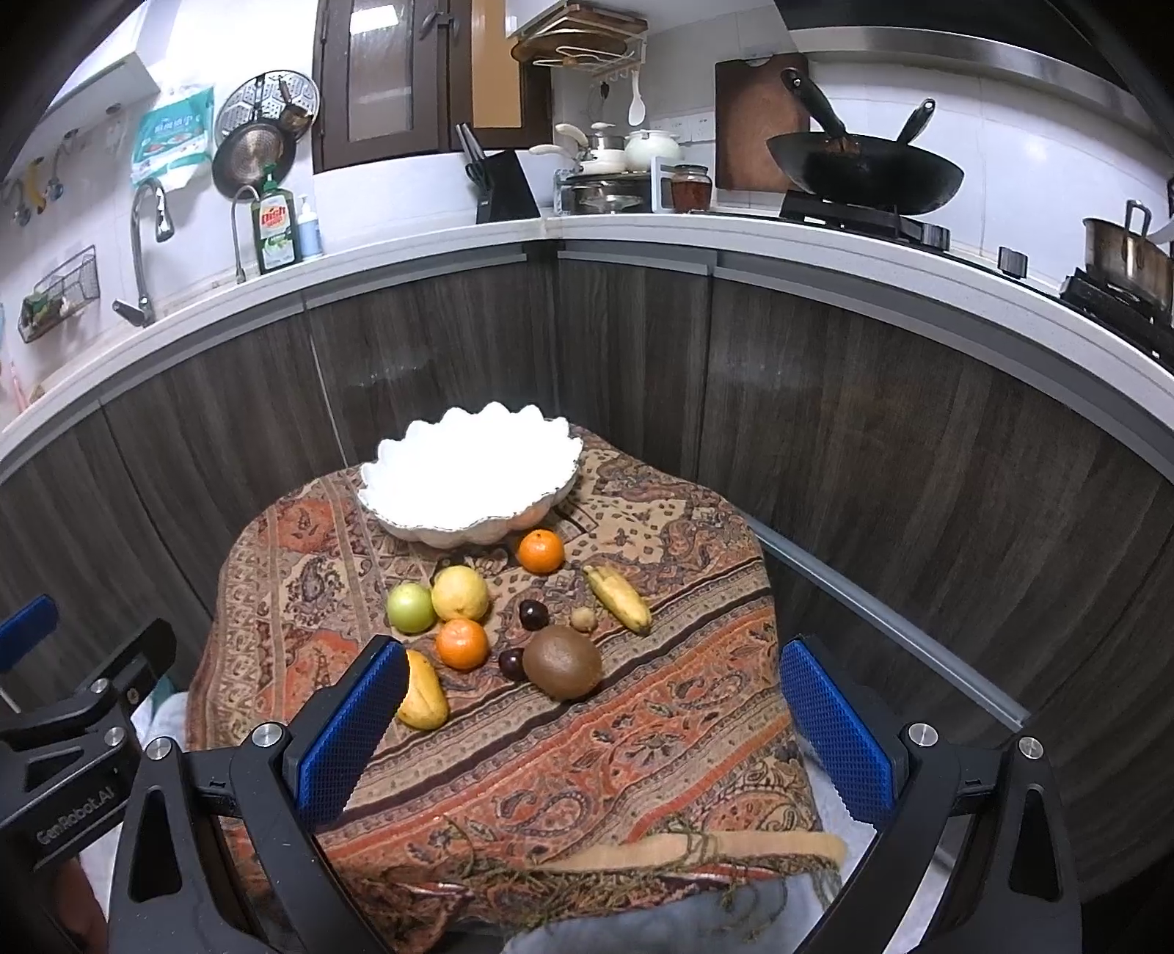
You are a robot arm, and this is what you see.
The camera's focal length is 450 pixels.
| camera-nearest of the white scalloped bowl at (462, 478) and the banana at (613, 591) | banana |
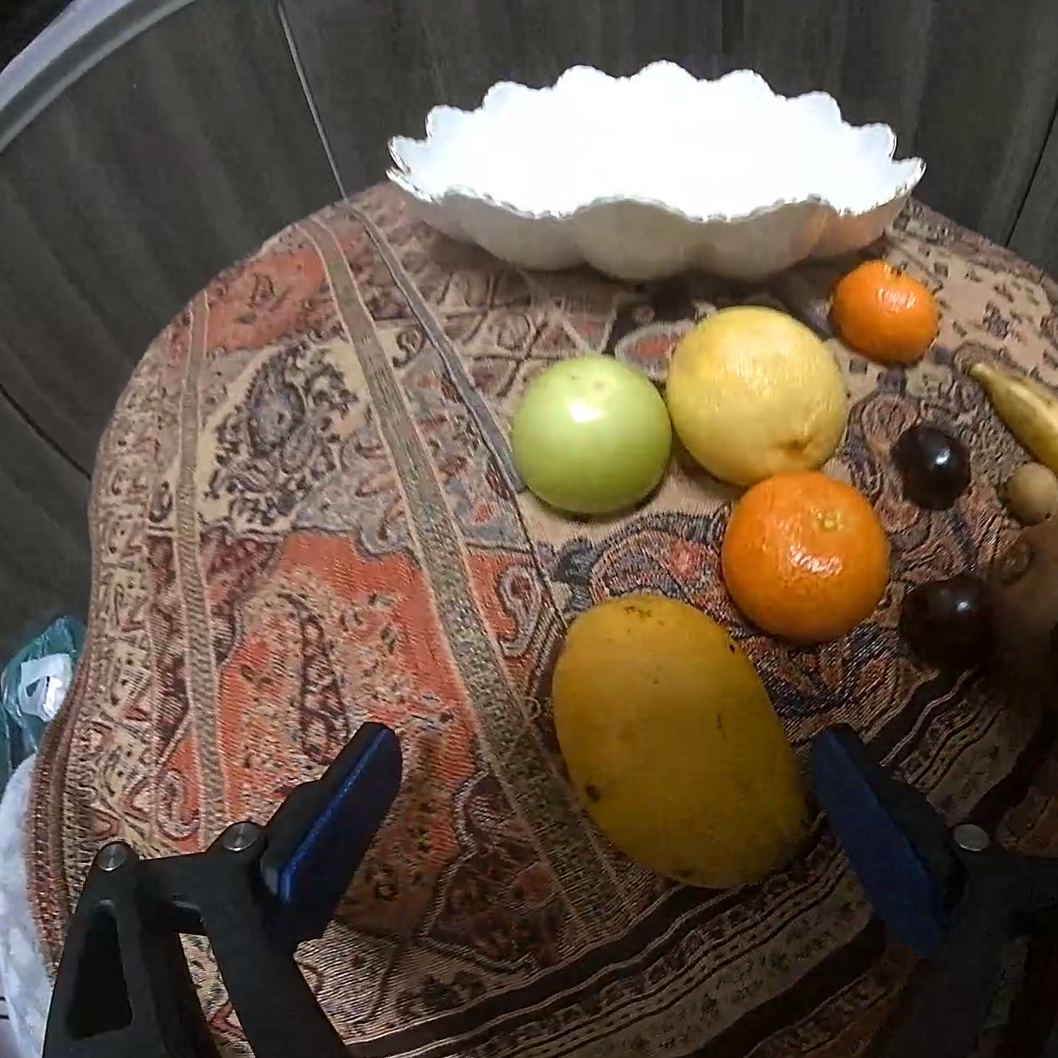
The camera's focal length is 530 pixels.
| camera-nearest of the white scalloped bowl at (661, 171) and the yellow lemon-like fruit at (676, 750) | yellow lemon-like fruit |
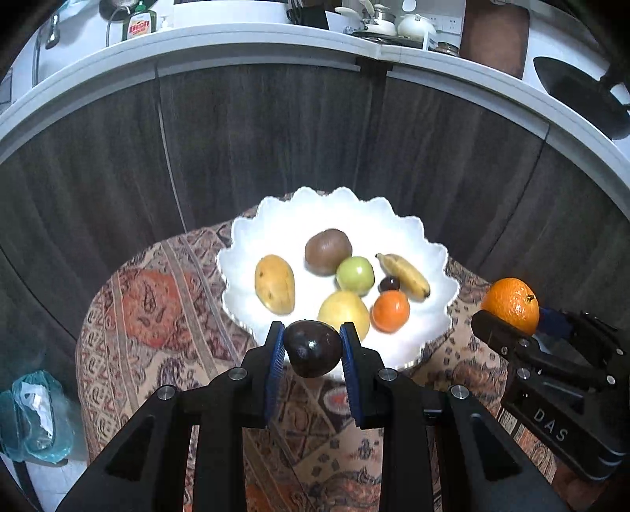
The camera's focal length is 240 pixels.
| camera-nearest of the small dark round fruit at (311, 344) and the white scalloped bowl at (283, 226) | small dark round fruit |
